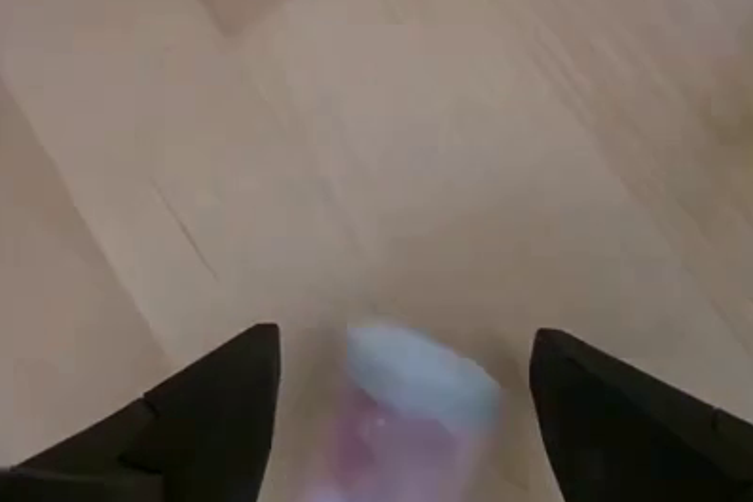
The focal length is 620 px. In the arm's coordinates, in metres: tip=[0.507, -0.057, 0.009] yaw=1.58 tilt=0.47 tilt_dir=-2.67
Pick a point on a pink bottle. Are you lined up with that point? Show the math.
Pink bottle: at (420, 394)
Going straight down, the gripper lands at: (414, 353)
Error right in the picture ~ 0.001 m
Error up in the picture ~ -0.008 m
Picture right, in the arm's axes = (cos(yaw), sin(yaw)) = (cos(1.58), sin(1.58)) = (-0.009, 1.000)
Picture up, in the arm's axes = (-sin(yaw), cos(yaw)) = (-1.000, -0.009)
Move = error right * picture right + error up * picture up = 0.001 * (-0.009, 1.000) + (-0.008) * (-1.000, -0.009) = (0.008, 0.001) m
New position = tip + move = (0.507, -0.057) + (0.008, 0.001) = (0.515, -0.056) m
Distance to move = sqrt(0.008**2 + 0.001**2) = 0.008 m
Lined up (within 0.02 m)? 0.008 < 0.02, so yes
